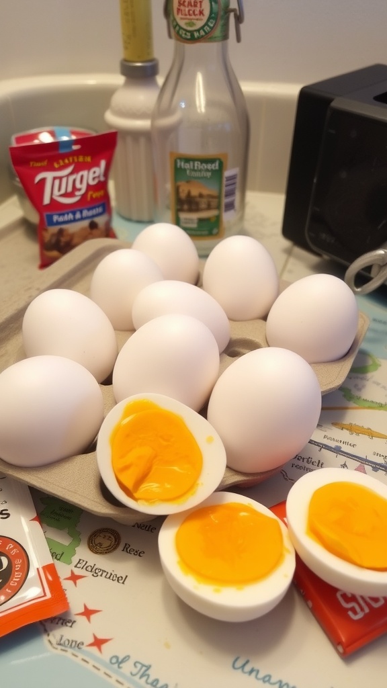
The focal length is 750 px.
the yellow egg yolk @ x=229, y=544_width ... 3.3 cm.
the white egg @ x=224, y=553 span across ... 4.9 cm.
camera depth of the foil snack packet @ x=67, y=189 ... 47.0 cm.
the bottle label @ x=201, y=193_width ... 4.0 cm.
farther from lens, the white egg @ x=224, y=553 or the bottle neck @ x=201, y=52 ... The bottle neck.
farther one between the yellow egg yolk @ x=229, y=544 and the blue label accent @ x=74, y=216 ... The blue label accent.
